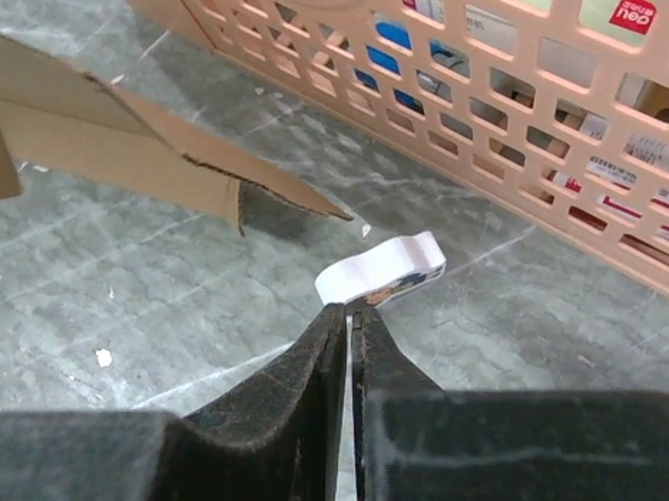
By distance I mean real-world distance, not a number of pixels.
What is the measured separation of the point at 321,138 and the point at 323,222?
0.138 ft

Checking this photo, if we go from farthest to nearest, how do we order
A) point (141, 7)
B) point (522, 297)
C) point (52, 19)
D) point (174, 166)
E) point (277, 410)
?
1. point (52, 19)
2. point (141, 7)
3. point (174, 166)
4. point (522, 297)
5. point (277, 410)

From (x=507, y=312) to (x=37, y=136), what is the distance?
8.02 inches

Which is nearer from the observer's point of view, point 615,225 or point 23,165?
point 615,225

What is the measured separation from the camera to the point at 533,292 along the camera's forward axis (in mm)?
221

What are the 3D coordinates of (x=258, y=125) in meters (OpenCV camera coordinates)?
(-0.036, -0.061, 0.276)

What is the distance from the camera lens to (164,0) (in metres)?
0.266

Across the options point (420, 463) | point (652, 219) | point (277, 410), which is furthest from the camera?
point (652, 219)

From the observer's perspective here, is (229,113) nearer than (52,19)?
Yes

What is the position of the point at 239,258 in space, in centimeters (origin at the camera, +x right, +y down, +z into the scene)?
(-4.2, 0.4, 25.8)

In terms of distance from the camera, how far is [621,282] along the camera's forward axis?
0.701ft

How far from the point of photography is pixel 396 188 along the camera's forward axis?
0.249 m

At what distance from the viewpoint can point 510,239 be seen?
22.9 cm

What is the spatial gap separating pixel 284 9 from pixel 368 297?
122mm

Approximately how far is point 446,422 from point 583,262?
209 mm

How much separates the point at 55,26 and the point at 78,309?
171mm

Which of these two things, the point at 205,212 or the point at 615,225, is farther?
the point at 205,212

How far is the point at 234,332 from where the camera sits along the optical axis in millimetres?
248

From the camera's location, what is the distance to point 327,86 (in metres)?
0.249

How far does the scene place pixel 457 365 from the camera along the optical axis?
0.724 feet

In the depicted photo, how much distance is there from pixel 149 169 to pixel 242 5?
0.261ft

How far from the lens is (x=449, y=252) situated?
0.234 m

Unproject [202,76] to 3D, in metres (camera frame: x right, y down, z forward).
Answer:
(-0.067, -0.089, 0.293)
